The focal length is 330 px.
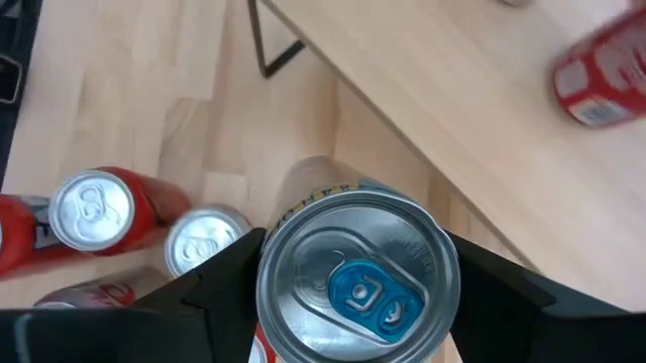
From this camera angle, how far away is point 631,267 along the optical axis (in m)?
0.23

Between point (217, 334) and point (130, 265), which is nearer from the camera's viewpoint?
point (217, 334)

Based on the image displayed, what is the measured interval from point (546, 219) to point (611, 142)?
0.08m

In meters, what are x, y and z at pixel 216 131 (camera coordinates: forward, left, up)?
(0.355, 0.112, 0.057)

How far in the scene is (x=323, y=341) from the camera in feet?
0.27

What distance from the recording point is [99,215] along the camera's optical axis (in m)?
0.21

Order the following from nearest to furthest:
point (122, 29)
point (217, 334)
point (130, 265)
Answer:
point (217, 334), point (130, 265), point (122, 29)

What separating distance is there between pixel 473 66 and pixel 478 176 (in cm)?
8.0

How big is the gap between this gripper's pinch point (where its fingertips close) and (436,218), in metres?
0.28

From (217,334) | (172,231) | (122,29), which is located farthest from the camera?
(122,29)

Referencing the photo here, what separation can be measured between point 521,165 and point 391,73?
0.366ft

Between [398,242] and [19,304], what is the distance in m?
0.40

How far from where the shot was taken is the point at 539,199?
0.742 ft

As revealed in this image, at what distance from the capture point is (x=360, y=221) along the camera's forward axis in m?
0.08

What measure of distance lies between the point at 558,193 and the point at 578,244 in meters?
0.04

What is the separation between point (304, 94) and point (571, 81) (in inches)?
9.60

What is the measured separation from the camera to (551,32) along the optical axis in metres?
0.24

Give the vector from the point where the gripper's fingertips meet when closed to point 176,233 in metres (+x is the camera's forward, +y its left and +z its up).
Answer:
(0.112, 0.108, -0.015)

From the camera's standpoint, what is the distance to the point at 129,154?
343 mm

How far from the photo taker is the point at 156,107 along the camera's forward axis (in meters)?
0.35

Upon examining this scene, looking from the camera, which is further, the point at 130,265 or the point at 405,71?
the point at 130,265

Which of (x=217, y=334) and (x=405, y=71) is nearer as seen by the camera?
(x=217, y=334)

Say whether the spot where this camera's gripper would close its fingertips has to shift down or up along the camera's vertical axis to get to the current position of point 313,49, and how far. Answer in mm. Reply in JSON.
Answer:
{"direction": "up", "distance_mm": 114}

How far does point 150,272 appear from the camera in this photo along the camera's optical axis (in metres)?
0.32

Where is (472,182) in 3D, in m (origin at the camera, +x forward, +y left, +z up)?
(0.224, -0.104, 0.001)

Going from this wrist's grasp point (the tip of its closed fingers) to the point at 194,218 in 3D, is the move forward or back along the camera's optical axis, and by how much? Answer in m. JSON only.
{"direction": "forward", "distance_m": 0.114}

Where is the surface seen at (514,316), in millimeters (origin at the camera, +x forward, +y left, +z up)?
(65, -39, -26)
